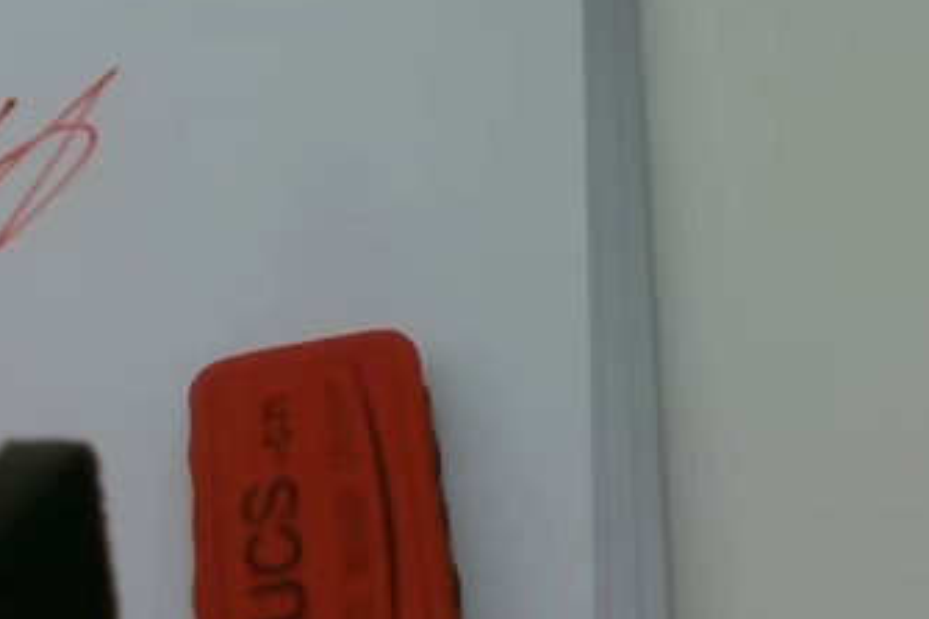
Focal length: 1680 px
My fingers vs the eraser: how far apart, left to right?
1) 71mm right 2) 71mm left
2)
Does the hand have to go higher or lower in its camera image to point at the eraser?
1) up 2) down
2)
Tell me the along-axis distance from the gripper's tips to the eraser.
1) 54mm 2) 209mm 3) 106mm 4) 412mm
2)
